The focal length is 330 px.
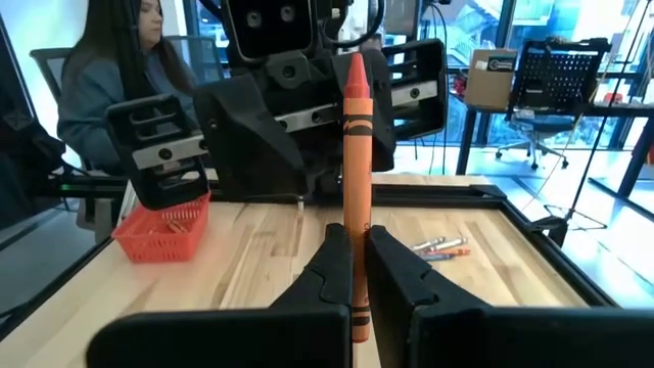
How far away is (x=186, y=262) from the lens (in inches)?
20.04

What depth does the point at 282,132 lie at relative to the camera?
0.136 meters

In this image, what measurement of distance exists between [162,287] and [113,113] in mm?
374

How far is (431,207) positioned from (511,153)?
11.312 feet

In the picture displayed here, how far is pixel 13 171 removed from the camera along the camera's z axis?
69.0 centimetres

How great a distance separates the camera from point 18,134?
0.682m

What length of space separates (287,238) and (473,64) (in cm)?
200.2

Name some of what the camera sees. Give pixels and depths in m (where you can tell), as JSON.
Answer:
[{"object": "red-orange crayon", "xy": [357, 153], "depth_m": 0.101}, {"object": "person", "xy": [113, 93]}]

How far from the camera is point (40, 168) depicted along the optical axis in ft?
2.303

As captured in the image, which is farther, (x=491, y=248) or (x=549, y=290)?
(x=491, y=248)

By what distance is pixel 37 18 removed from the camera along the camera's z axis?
2049mm

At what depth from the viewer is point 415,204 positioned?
698 millimetres

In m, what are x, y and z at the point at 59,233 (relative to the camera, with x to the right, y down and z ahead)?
(-1.710, 0.312, 2.042)

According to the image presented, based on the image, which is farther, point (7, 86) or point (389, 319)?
point (7, 86)

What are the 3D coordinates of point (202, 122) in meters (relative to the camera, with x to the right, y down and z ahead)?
(-0.060, -0.028, 0.151)

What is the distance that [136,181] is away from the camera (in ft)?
0.549

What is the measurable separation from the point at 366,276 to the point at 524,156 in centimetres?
405.7

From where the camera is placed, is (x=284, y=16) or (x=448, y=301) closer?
(x=448, y=301)
